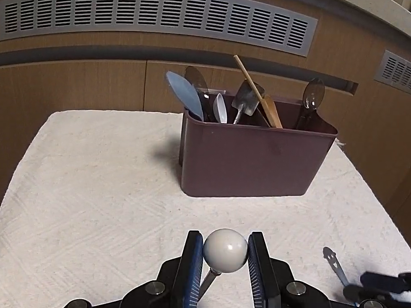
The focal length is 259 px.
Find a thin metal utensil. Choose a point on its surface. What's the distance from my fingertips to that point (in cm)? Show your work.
Where the fingertips would meet: pixel (223, 237), depth ~ 13.1 cm
Thin metal utensil: pixel (224, 249), depth ~ 11.0 cm
Ahead = object depth - fingertip depth = 11.0 - 13.1 = -2.1 cm
Right of the fingertips ~ 0.1 cm
Down from the fingertips ~ 0.0 cm
Total distance = sqrt(ahead**2 + right**2 + down**2) = sqrt((-2.1)**2 + 0.1**2 + 0.0**2) = 2.1 cm
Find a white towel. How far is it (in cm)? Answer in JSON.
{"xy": [88, 205], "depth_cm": 26.3}
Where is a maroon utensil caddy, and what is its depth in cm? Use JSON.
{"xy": [244, 159], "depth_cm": 28.7}
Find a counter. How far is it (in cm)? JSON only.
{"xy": [394, 8], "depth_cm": 35.8}
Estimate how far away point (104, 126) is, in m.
0.39
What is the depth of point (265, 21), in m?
0.39
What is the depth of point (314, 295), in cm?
7.4
